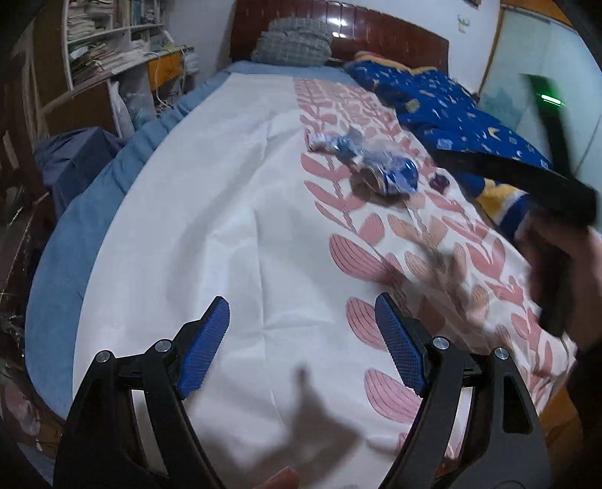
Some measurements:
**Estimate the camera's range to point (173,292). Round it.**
It's about 19 cm away.

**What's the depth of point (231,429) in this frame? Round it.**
12 cm.

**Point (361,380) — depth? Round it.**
I'd estimate 16 cm.

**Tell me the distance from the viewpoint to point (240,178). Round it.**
The depth is 30 cm.

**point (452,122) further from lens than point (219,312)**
yes

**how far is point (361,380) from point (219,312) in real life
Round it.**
It comes to 13 cm.

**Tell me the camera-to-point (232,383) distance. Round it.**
15 cm, roughly.

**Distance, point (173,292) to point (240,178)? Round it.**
Roughly 18 cm in a straight line.

